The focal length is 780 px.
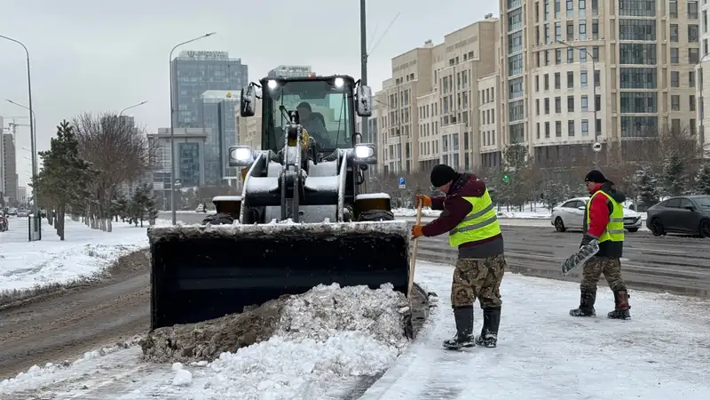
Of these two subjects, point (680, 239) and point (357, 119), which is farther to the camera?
point (680, 239)

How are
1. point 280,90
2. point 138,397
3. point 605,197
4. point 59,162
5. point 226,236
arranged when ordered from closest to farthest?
point 138,397 < point 226,236 < point 605,197 < point 280,90 < point 59,162

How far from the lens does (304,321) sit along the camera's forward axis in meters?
7.12

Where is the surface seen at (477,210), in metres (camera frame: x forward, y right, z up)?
(7.55, 1.18, -0.10)

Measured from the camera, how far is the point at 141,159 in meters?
44.9

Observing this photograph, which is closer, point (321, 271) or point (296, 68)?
point (321, 271)

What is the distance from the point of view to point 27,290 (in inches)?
569

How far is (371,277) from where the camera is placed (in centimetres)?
772

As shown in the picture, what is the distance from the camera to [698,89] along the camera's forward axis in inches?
2601

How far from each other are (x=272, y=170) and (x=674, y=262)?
10.1m

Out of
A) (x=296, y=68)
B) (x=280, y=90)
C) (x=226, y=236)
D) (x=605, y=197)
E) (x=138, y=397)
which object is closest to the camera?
(x=138, y=397)

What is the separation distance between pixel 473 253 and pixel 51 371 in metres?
4.07

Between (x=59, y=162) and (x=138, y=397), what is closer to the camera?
(x=138, y=397)

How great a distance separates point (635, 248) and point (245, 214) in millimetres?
14095

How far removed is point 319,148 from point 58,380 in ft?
17.3

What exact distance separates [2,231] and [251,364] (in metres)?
44.4

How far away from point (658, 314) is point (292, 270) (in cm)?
461

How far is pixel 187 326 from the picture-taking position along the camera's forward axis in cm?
746

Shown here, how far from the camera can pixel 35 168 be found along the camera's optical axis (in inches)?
1443

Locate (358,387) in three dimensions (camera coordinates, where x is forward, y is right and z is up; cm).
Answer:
(611, 2, -147)

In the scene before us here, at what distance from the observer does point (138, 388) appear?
6.14m

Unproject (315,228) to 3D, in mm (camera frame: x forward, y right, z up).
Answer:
(7258, -368, -269)

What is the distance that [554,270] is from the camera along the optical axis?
1546cm
